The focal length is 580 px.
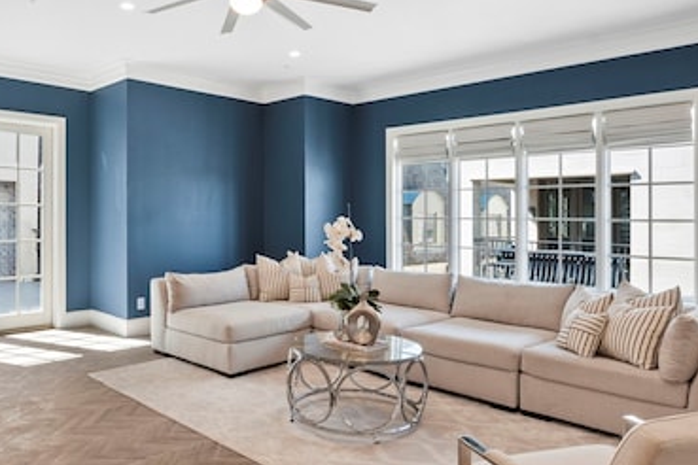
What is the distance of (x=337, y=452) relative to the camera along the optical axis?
134 inches

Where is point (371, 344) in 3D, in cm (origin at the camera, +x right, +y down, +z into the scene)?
(13, 74, 394)

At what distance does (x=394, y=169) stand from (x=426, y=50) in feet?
5.83

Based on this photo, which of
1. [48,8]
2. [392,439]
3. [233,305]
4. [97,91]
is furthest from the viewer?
[97,91]

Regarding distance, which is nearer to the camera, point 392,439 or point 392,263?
point 392,439

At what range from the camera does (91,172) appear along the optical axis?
664 cm

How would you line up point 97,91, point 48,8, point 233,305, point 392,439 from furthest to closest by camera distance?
point 97,91 → point 233,305 → point 48,8 → point 392,439

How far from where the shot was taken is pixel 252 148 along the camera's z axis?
747cm

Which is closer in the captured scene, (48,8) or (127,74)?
(48,8)

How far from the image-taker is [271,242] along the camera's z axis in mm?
7538

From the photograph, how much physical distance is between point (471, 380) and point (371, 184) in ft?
11.7

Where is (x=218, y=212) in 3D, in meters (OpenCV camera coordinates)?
(-1.64, -0.25, 7.09)

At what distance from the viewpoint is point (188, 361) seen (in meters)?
5.19

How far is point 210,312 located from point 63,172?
2.83 meters

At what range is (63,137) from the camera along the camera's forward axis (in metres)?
6.41

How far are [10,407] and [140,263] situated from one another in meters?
2.51

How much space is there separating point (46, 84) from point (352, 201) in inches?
157

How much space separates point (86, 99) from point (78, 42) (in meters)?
1.55

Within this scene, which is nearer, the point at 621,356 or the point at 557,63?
the point at 621,356

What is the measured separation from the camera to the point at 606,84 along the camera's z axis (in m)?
5.72

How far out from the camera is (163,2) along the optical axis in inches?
168

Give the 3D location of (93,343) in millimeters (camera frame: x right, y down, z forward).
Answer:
(-2648, 1142, 5808)

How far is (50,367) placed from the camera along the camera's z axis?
487 centimetres
